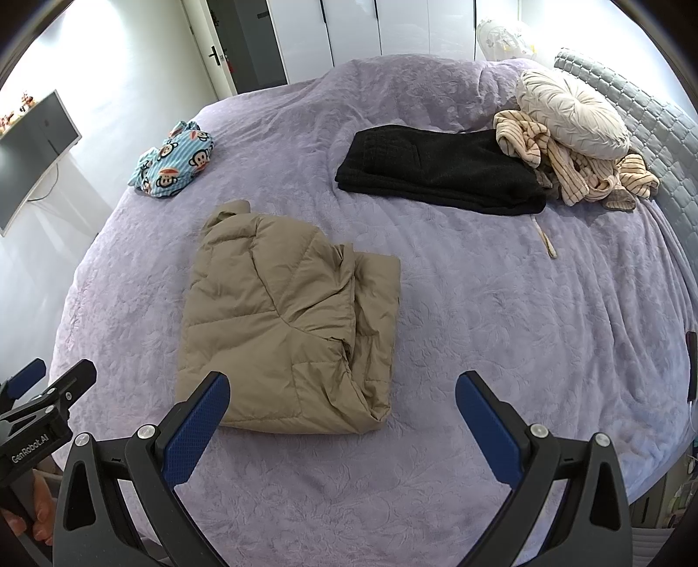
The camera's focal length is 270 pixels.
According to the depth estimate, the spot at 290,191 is 0.57 m from the camera.
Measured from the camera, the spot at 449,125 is 0.69 m away.
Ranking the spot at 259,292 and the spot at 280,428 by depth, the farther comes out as the spot at 259,292.
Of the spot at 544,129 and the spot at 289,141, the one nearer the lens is the spot at 544,129.
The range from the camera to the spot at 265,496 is 0.27 m.
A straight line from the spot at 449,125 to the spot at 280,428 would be 0.91 m long.
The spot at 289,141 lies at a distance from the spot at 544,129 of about 0.69 m.
